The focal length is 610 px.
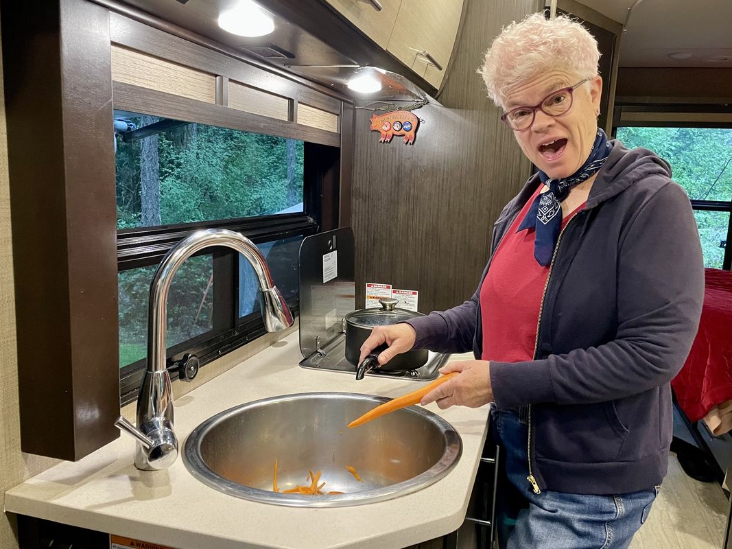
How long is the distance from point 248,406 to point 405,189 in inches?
41.7

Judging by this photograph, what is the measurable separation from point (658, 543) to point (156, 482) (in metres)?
2.16

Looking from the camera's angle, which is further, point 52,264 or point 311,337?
point 311,337

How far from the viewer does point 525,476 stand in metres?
1.22

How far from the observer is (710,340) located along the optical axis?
9.80 feet

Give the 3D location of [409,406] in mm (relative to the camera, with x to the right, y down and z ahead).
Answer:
(101, 304, 1393)

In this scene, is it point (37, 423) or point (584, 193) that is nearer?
point (37, 423)

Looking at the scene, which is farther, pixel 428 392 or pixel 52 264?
pixel 428 392

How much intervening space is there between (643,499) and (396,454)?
1.79 ft

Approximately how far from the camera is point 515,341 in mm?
1201

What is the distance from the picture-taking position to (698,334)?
3.09 m

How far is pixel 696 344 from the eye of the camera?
3.04 m

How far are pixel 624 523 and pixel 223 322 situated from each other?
3.65ft

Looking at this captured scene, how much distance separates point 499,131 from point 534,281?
1012 mm

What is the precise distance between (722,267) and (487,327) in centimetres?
512

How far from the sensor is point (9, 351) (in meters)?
0.95

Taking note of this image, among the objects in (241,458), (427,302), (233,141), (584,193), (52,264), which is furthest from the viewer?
(427,302)

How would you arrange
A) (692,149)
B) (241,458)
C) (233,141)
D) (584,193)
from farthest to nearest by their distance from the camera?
(692,149) → (233,141) → (241,458) → (584,193)

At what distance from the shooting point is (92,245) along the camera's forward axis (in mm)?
973

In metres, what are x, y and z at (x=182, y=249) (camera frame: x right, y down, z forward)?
(-0.32, -0.04, 1.06)

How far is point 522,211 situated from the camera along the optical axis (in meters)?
1.32

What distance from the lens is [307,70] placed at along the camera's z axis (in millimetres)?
1607

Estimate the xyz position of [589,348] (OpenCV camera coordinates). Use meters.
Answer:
(0.39, 0.13, 1.04)
